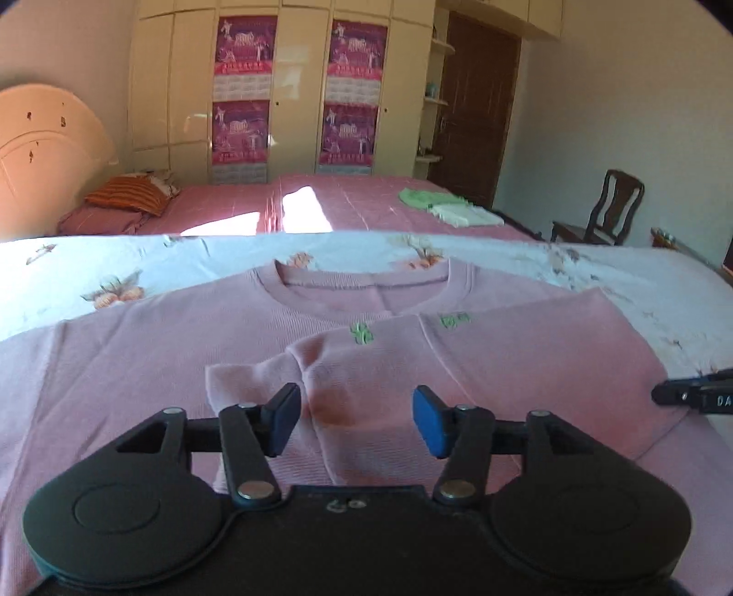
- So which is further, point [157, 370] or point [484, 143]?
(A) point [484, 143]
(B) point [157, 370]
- A
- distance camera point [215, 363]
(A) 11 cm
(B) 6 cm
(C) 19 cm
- C
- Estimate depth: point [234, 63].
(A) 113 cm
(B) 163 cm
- B
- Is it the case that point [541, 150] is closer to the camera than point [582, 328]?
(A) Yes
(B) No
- B
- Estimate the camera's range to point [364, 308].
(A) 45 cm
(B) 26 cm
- B
